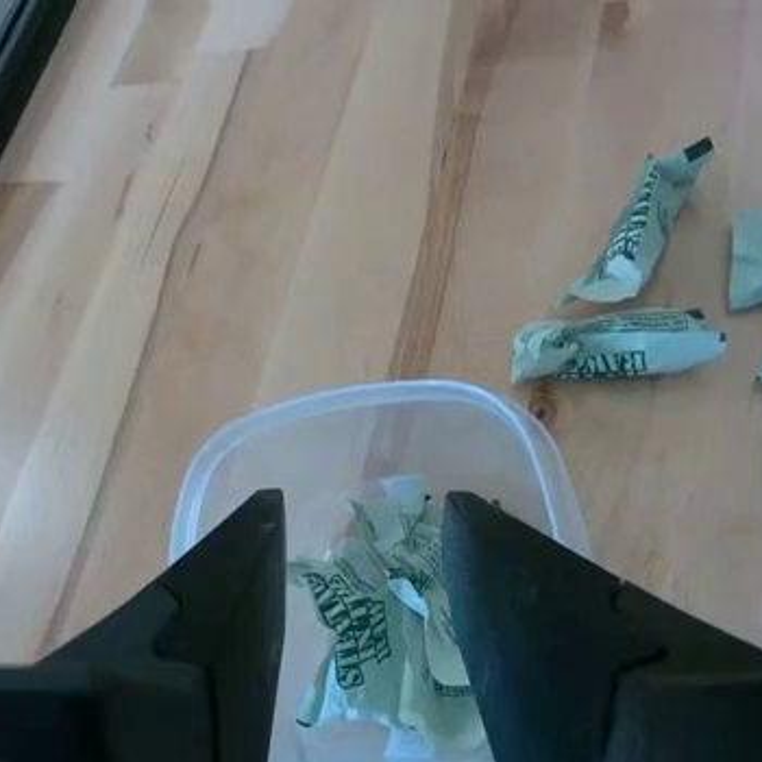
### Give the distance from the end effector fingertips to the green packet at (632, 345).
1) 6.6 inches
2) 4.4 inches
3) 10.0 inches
2

